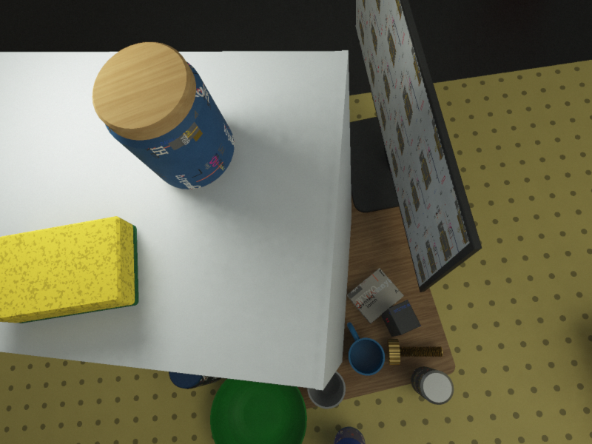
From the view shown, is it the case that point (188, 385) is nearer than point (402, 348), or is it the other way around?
point (188, 385)

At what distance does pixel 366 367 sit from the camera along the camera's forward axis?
83.7 centimetres

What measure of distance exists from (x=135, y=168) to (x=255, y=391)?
598 millimetres

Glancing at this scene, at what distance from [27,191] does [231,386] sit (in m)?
0.566

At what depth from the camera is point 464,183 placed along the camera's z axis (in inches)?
36.10

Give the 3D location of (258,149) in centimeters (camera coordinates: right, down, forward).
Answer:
(-3.4, -6.6, 39.2)

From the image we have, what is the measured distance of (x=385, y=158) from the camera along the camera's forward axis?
94.5 cm

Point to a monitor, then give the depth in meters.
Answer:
(408, 145), 0.648 meters

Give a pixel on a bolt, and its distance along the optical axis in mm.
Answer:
[409, 351], 808 mm

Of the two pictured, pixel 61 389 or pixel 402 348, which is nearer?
pixel 402 348

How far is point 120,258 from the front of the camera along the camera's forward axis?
1.138ft

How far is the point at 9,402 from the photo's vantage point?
36.05 inches

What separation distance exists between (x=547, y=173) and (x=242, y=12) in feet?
5.981

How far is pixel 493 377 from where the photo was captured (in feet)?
2.649

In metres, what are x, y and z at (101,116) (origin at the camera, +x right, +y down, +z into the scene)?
(-0.134, -0.072, 0.292)

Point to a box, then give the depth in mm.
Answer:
(374, 295), 851 mm

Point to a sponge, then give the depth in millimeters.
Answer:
(68, 270), 348 millimeters

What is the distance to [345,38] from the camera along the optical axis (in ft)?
6.825

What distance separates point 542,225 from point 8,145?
913 millimetres

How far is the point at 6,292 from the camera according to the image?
350 mm
